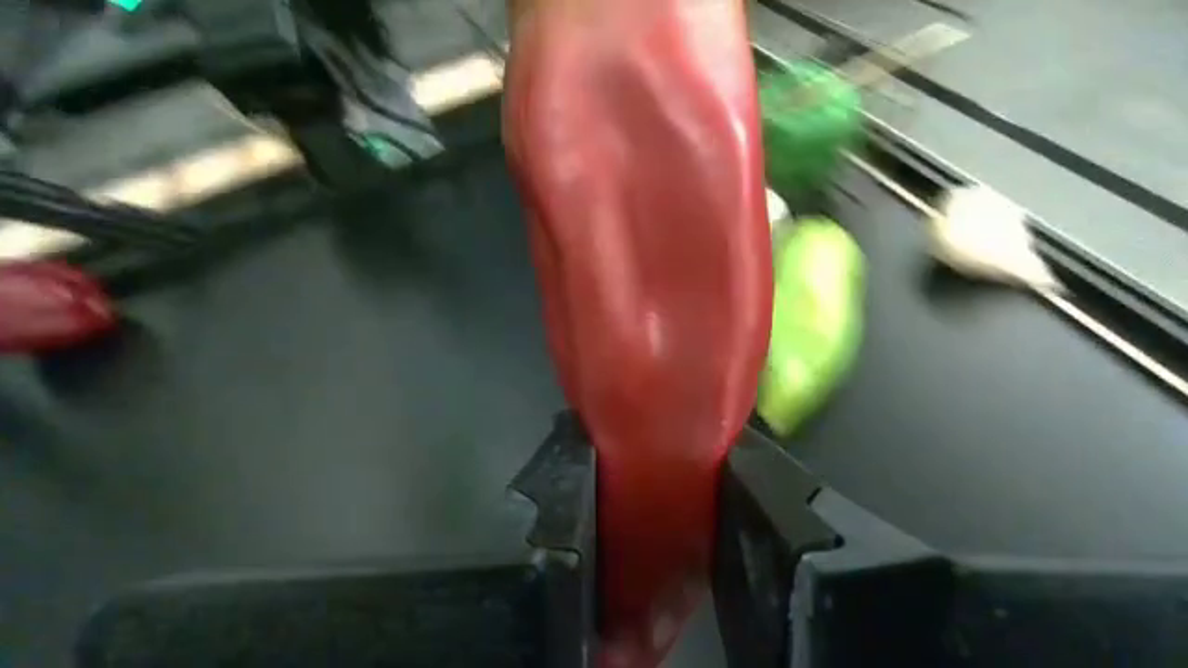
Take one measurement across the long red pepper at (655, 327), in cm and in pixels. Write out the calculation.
True size ~ 3.3 cm
Opposite edges: (549, 337), (771, 317)
Apparent size = sqrt((771 - 549)**2 + (337 - 317)**2) = 223 px
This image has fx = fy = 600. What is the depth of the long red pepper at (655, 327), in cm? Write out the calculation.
Depth = focal length * true size / apparent size = 600 * 3.3 / 223 = 8.9 cm
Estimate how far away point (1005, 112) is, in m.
1.836
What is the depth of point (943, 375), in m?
0.326
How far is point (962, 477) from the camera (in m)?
0.288
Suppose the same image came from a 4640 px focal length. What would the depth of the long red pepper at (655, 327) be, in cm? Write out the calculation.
Depth = focal length * true size / apparent size = 4640 * 3.3 / 223 = 68.7 cm
